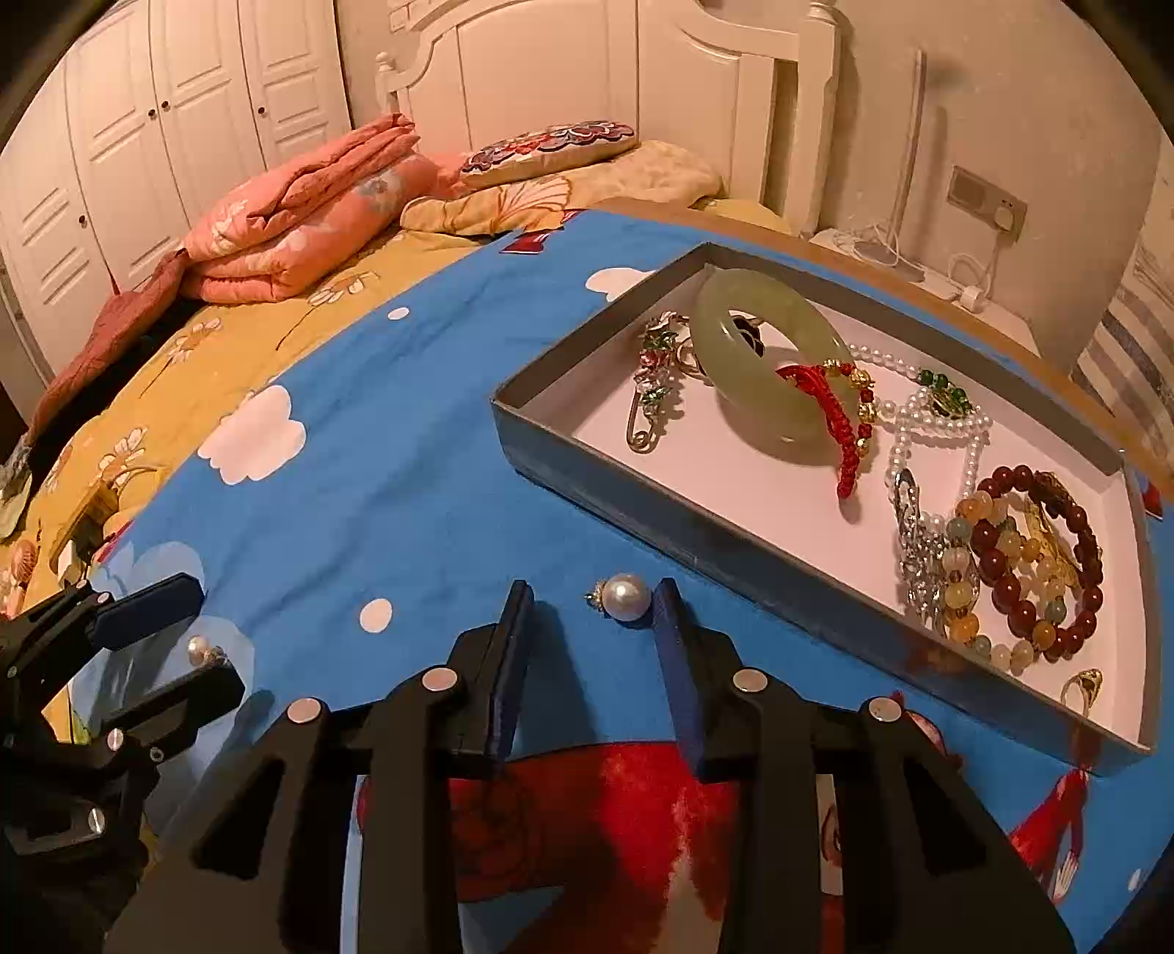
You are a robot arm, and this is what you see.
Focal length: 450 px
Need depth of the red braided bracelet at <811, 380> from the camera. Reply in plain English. The estimated depth of the red braided bracelet at <811, 380> from the camera is 13.7 centimetres.
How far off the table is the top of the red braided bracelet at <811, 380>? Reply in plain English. The top of the red braided bracelet at <811, 380> is 3.5 centimetres above the table.
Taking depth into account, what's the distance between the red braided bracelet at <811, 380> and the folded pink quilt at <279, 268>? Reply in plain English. A string stretched from the red braided bracelet at <811, 380> to the folded pink quilt at <279, 268> would measure 92.4 centimetres.
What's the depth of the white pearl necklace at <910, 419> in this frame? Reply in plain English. Seen from the camera, the white pearl necklace at <910, 419> lies at a depth of 16.5 centimetres.
